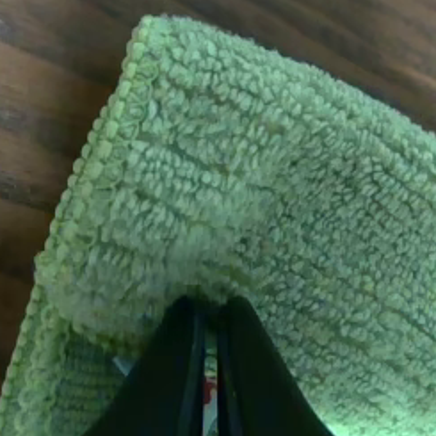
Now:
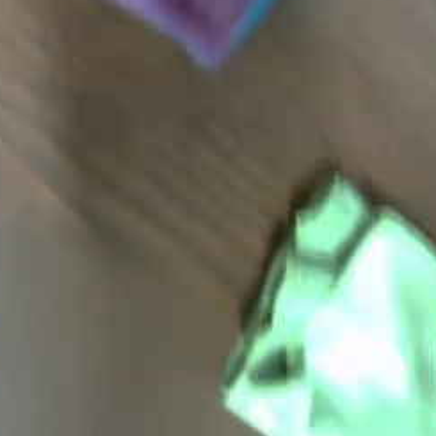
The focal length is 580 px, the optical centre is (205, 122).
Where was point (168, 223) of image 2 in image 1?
out of view
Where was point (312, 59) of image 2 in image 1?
out of view
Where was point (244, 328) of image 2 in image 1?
out of view
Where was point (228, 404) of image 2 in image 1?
out of view
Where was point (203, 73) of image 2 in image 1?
out of view
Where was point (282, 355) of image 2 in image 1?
out of view
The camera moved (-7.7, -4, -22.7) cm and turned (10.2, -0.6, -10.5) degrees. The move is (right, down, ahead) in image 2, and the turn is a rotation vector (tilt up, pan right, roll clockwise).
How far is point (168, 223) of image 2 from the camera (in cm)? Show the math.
In image 1: out of view, so can't triangulate
Depth by eye ≈ 28.6 cm
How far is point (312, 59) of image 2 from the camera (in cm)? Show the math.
In image 1: out of view, so can't triangulate
Depth by eye ≈ 33.2 cm
